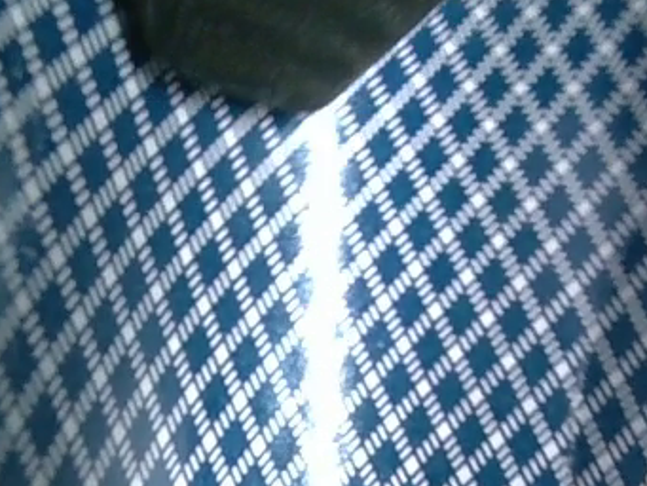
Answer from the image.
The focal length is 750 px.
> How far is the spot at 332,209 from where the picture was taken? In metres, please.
0.057
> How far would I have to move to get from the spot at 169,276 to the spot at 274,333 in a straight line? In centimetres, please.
0.9
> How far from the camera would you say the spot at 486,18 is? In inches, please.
2.3
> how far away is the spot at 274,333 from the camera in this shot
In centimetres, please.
5.6
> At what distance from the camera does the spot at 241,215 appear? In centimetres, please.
5.7
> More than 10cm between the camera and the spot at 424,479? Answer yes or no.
no
